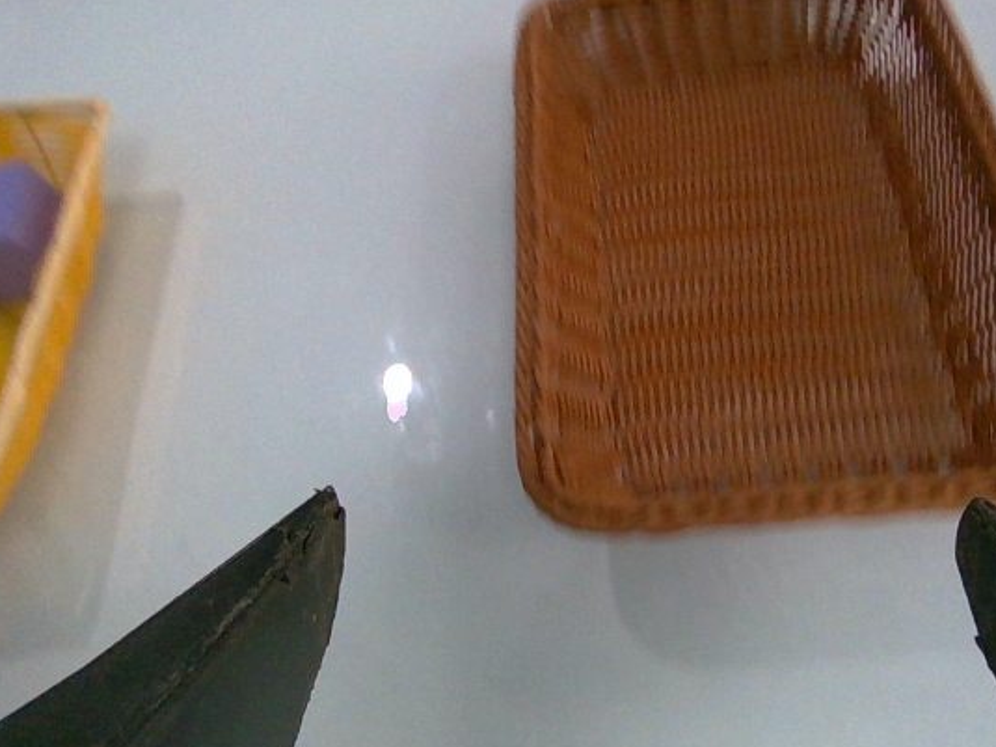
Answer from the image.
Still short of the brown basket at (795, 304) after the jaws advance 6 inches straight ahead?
Yes

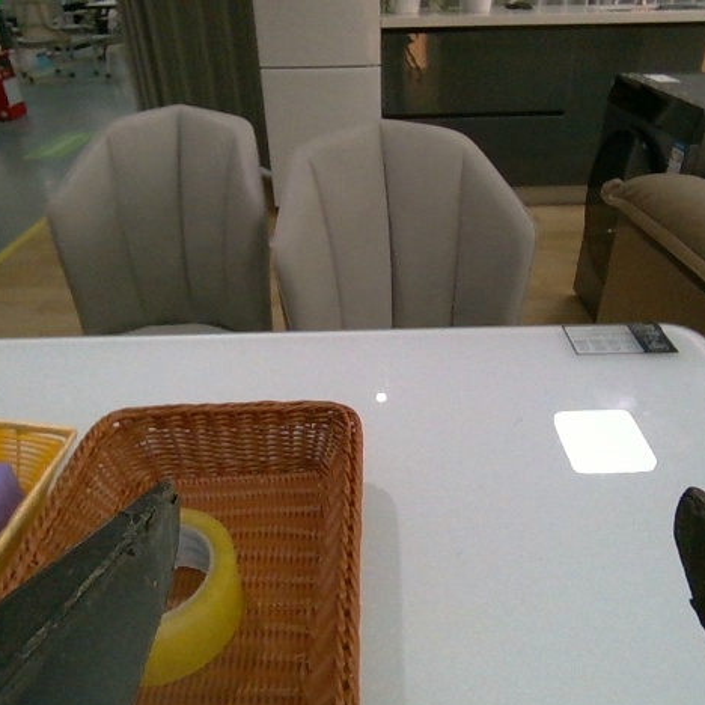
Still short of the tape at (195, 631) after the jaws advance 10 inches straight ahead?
No

